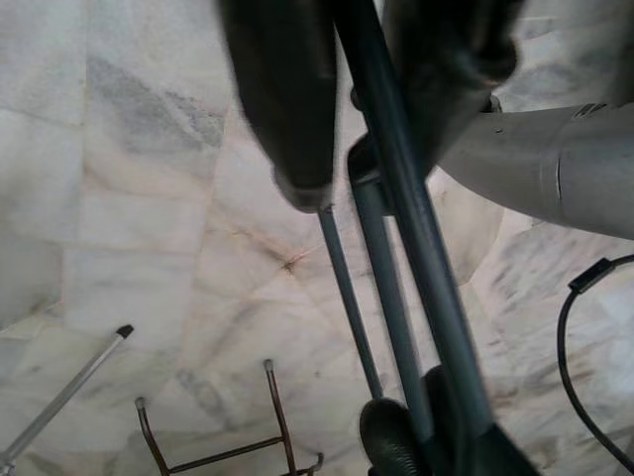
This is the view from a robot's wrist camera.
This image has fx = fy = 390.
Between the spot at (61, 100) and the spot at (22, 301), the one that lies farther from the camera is the spot at (22, 301).
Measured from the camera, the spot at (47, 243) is 84.9cm away.
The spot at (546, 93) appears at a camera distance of 89.3cm.
